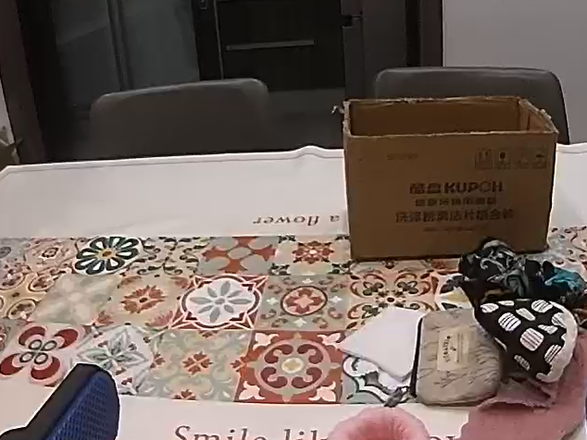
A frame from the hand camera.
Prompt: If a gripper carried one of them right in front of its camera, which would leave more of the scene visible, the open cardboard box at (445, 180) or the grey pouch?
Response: the grey pouch

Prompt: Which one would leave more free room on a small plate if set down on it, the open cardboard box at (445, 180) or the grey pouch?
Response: the grey pouch

